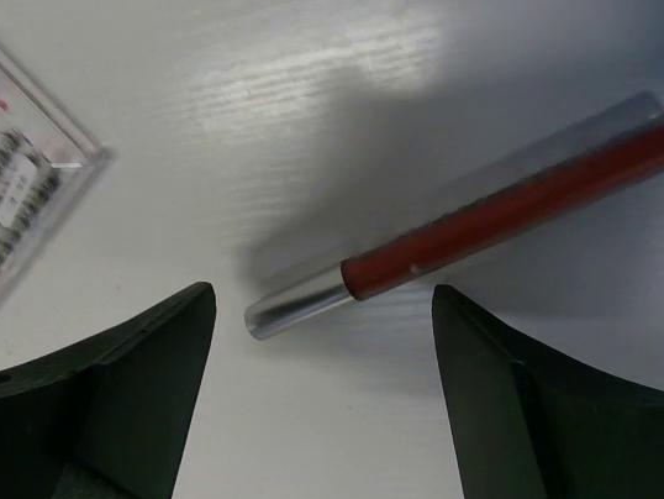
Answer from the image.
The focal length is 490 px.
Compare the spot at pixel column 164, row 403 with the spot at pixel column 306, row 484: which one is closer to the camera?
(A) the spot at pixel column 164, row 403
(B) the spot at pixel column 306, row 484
(A)

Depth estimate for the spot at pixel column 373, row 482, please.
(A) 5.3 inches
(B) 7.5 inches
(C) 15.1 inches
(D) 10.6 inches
(B)

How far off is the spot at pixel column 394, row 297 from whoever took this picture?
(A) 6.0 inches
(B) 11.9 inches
(A)

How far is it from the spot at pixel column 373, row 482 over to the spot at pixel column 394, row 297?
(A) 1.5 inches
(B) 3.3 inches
(B)

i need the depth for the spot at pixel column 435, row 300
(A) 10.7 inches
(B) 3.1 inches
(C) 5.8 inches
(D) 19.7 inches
(C)

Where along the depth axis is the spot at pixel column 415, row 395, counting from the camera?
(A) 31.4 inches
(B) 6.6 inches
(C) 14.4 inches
(B)

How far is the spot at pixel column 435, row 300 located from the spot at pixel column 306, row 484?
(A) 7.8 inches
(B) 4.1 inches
(B)

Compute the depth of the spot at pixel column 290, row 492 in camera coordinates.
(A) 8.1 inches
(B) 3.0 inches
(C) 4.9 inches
(A)

